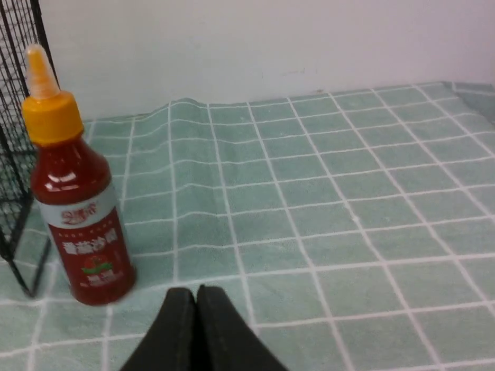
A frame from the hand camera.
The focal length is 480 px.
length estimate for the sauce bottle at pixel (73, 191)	17.0 centimeters
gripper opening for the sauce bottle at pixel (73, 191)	4.8 centimeters
